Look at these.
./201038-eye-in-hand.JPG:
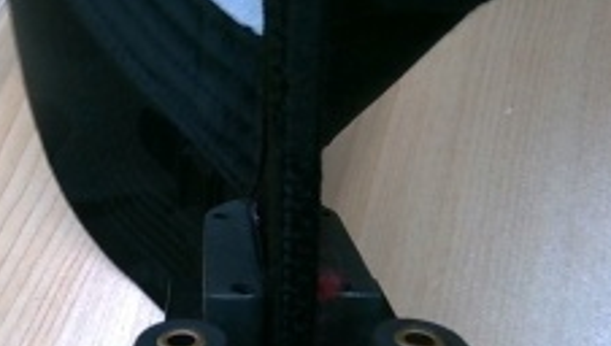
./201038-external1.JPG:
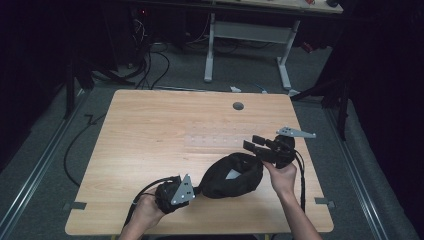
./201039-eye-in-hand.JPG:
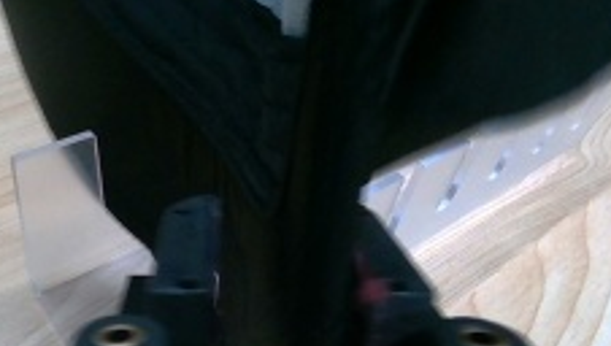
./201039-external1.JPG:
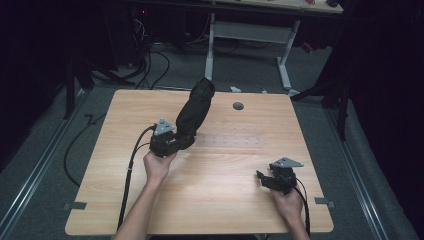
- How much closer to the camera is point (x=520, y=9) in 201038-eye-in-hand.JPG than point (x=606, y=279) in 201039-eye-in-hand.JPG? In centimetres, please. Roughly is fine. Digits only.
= 4
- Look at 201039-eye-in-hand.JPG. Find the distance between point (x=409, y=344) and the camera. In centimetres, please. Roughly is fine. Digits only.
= 8
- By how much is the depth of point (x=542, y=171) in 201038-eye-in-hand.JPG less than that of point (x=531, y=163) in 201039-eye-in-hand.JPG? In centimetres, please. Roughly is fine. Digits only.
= 11
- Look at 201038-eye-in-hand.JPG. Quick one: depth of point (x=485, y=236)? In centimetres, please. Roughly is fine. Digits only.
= 20
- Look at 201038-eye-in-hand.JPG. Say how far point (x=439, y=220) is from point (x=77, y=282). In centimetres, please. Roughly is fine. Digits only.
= 13
